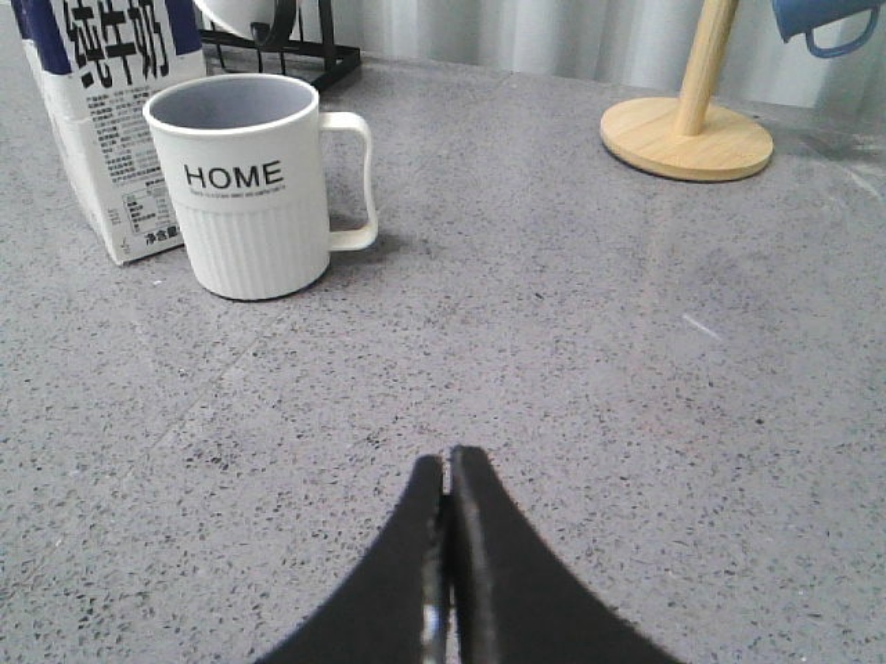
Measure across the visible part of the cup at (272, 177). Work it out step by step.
Real span ~ 11.4 cm
Endpoints: (240, 73), (307, 285)
Span in the image = sqrt((307 - 240)**2 + (285 - 73)**2) = 222 px
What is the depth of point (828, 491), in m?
0.26
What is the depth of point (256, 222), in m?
0.33
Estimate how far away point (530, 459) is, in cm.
27.5
